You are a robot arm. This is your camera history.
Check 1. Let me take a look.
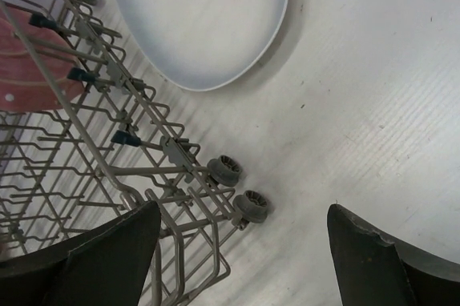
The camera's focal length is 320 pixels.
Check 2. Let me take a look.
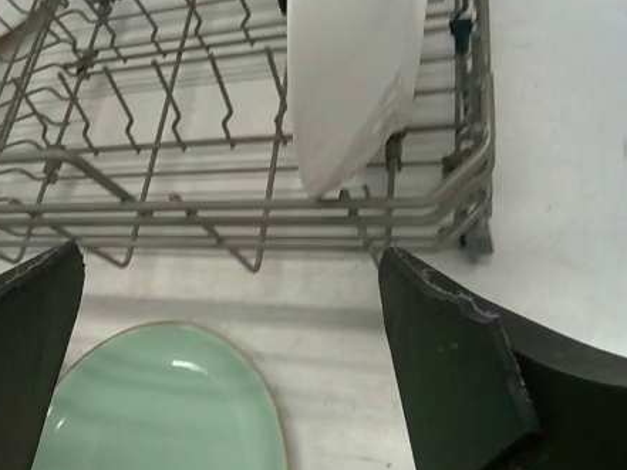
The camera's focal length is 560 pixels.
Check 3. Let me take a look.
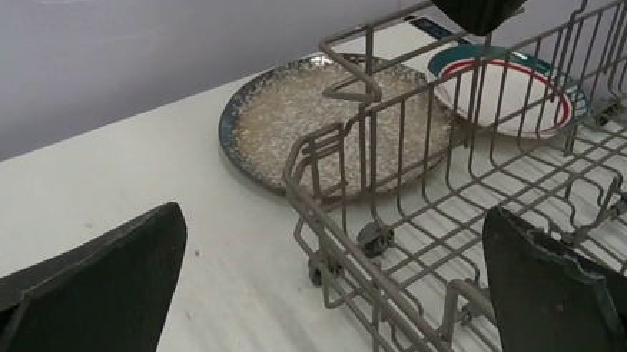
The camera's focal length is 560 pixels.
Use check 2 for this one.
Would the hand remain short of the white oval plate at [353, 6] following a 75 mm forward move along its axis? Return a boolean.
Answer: False
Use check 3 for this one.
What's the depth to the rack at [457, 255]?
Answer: 493 mm.
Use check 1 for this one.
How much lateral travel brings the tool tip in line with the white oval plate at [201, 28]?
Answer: Left by 56 mm.
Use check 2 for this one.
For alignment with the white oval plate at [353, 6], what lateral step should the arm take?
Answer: Right by 33 mm.
